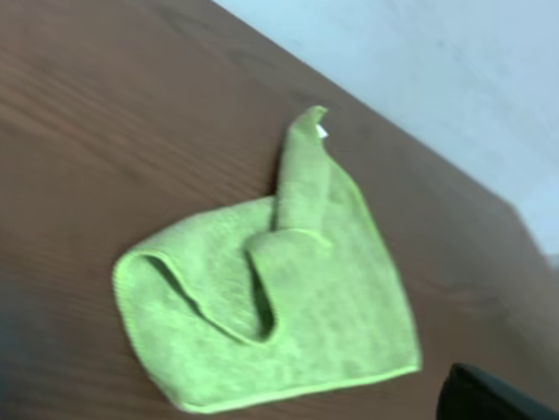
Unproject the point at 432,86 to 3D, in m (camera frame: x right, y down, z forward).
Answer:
(0.236, -0.194, 0.809)

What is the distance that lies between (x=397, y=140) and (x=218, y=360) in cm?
58.1

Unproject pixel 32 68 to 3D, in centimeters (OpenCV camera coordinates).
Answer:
(-16.8, -9.6, 31.1)

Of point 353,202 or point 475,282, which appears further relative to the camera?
point 475,282

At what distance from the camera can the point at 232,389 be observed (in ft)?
0.920

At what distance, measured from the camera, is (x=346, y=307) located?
0.412m

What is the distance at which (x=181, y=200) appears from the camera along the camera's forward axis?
1.128 feet

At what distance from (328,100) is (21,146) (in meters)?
0.473

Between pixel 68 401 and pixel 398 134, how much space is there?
699 millimetres

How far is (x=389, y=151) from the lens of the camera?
0.731 meters

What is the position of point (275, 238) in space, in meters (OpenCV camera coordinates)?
(-0.004, 0.020, 0.350)

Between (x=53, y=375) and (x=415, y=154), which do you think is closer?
(x=53, y=375)

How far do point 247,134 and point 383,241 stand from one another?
7.58 inches

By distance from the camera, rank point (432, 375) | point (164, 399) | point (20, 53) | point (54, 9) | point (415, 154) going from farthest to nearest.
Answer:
point (415, 154)
point (432, 375)
point (54, 9)
point (20, 53)
point (164, 399)

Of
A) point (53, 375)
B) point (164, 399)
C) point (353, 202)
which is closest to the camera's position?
point (53, 375)

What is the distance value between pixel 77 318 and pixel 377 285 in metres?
0.302

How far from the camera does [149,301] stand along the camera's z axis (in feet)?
0.894

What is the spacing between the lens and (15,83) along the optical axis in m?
0.293

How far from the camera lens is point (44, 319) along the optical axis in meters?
0.223

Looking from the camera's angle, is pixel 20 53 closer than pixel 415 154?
Yes

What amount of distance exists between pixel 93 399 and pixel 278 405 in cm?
12.3

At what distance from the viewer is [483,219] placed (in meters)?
0.869

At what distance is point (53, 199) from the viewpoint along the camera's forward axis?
265mm
